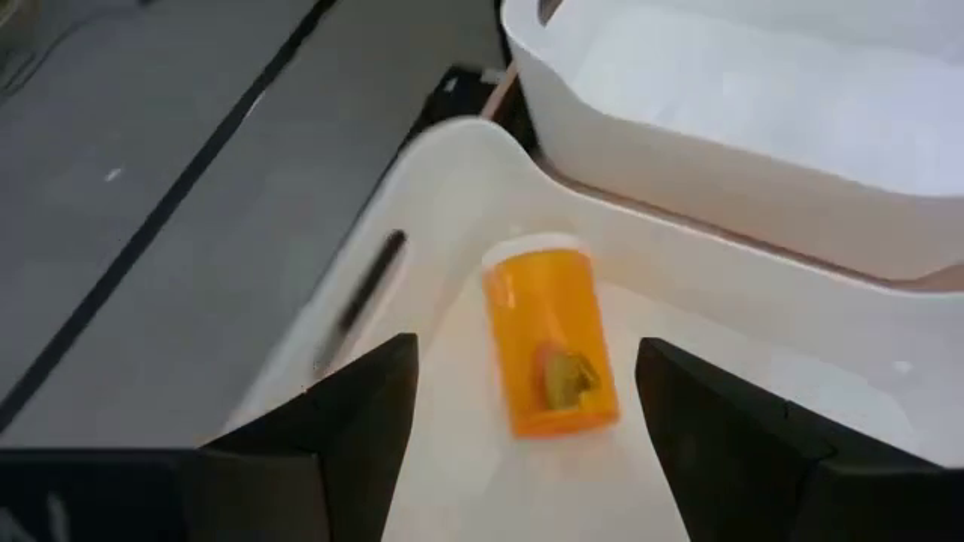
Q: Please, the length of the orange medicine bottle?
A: 2.9 in.
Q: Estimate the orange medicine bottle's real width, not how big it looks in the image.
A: 1.5 in.
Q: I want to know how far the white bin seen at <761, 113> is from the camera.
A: 9.1 in.
